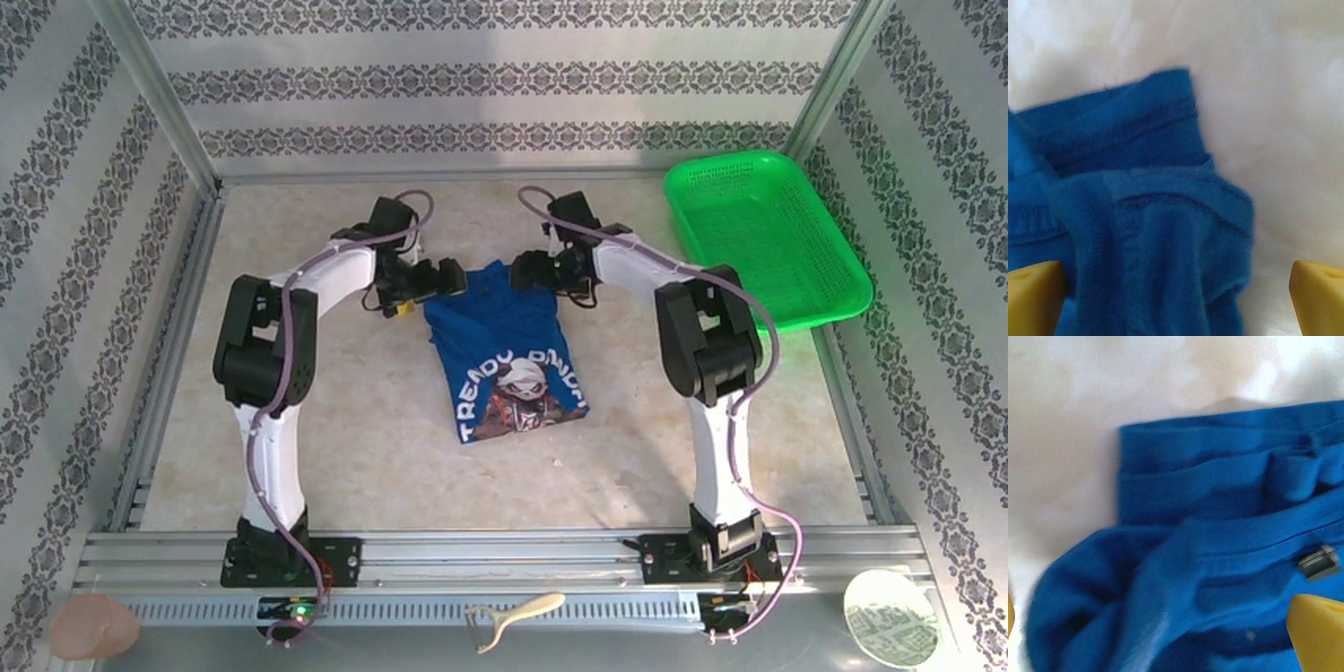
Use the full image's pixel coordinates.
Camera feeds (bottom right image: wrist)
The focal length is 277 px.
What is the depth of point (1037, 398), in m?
0.086
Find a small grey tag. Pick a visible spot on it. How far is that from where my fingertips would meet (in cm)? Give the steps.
Where the fingertips would meet: pixel (1150, 606), depth ≈ 9.4 cm
Small grey tag: pixel (1318, 563), depth ≈ 12.2 cm
Ahead = object depth - fingertip depth = 12.2 - 9.4 = 2.8 cm
Right of the fingertips ≈ 7.6 cm
Down from the fingertips ≈ -0.9 cm
Straight-line distance = √(ahead² + right² + down²) = √(2.8² + 7.6² + (-0.9)²) = 8.1 cm
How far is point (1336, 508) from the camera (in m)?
0.128
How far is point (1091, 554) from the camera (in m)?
0.092
